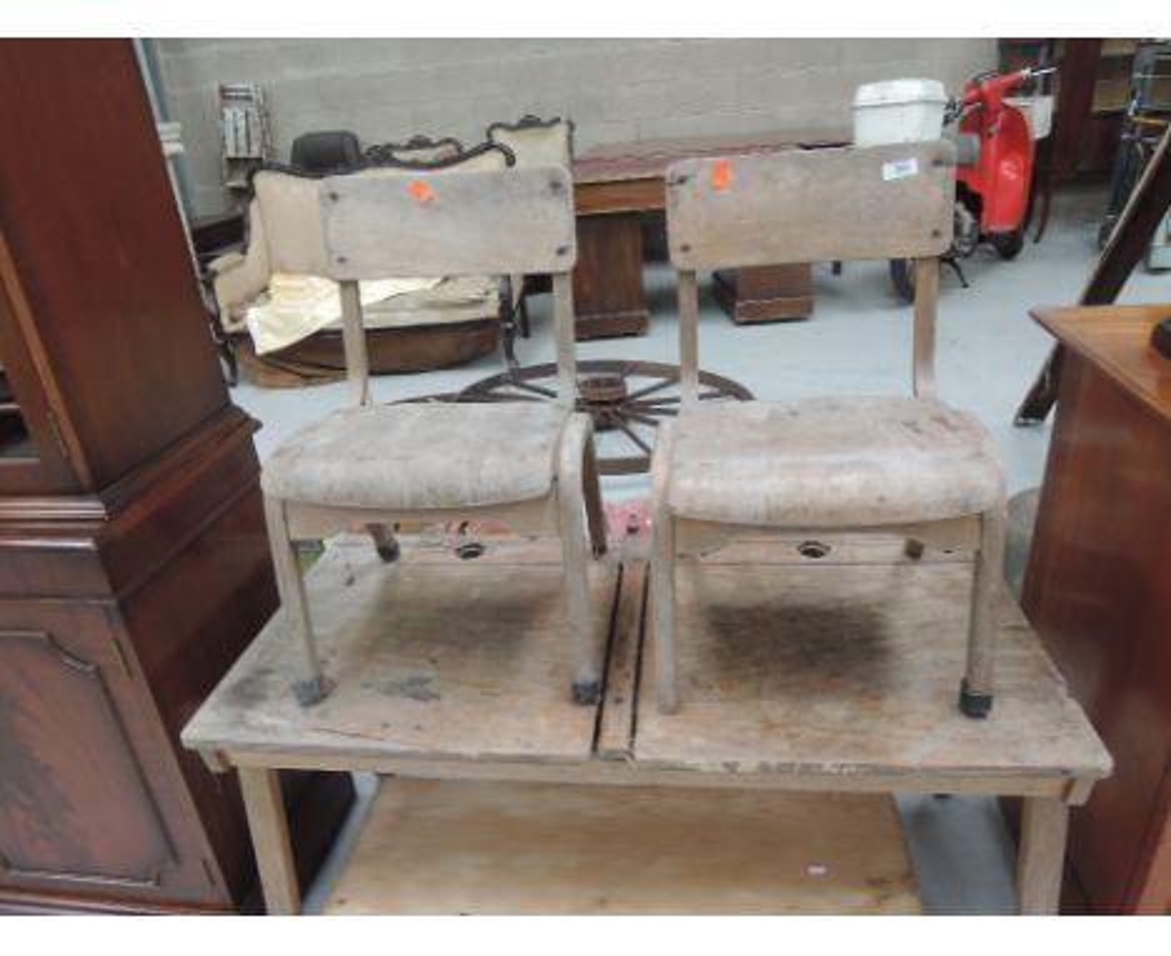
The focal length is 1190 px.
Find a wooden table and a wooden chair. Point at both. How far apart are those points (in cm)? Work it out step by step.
Wooden table: pixel (739, 719), depth ≈ 123.1 cm
Wooden chair: pixel (821, 434), depth ≈ 123.5 cm
Difference across the image ≈ 30.9 cm
Depth difference = 123.5 − 123.1 = 0.4 cm
Total distance = √(difference across the image² + depth difference²) = √(30.9² + 0.4²) = 30.9 cm
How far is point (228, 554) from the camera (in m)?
1.419
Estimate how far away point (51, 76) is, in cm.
118.1
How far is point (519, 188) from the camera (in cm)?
144.7
